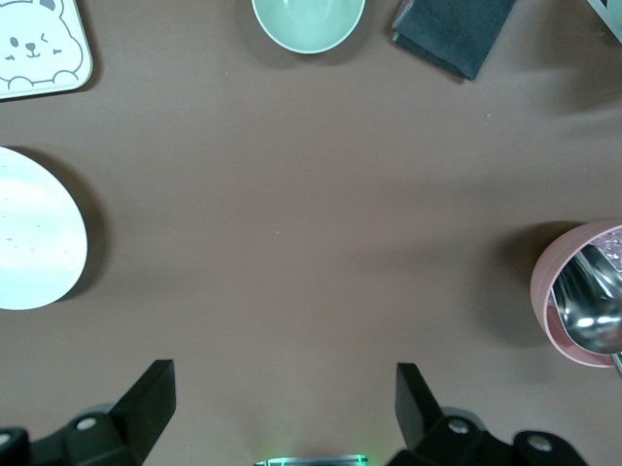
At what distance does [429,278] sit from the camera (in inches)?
21.47

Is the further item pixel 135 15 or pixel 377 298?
pixel 377 298

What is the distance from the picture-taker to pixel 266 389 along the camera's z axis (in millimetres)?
602

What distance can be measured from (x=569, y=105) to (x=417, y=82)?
0.199 meters

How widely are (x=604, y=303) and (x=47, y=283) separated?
747 millimetres

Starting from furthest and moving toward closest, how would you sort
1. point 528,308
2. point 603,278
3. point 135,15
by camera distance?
point 528,308
point 603,278
point 135,15

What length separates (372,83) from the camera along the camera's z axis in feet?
1.525

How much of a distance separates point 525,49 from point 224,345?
1.878 ft

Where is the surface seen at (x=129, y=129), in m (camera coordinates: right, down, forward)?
(-0.235, -0.135, 0.478)

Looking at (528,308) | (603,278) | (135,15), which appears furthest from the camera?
(528,308)

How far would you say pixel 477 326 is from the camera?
1.873 feet

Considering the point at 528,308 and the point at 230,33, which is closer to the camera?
the point at 230,33

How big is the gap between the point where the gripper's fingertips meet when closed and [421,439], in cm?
7.1

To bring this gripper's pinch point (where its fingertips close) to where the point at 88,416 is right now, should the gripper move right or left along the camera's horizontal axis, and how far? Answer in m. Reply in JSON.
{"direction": "left", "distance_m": 0.056}

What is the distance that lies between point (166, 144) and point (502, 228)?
1.540 ft

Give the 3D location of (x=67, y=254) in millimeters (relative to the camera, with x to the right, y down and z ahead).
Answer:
(-338, 28, 513)

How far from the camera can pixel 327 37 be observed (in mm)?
421

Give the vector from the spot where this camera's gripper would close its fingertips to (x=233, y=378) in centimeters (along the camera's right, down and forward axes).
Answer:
(-11.6, 16.8, 43.1)

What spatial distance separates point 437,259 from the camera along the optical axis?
53.7 centimetres

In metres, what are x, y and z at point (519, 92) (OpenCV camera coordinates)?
(0.260, -0.179, 0.470)

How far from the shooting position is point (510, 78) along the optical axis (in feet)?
1.522

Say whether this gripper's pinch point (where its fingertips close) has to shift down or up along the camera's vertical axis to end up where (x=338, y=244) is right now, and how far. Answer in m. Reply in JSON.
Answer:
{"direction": "up", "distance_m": 0.046}

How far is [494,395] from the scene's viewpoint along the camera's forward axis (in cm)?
61.0

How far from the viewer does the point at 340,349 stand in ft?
1.905

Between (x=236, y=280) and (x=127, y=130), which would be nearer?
(x=127, y=130)

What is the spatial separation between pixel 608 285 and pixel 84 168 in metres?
0.699

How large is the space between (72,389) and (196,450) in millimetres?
227
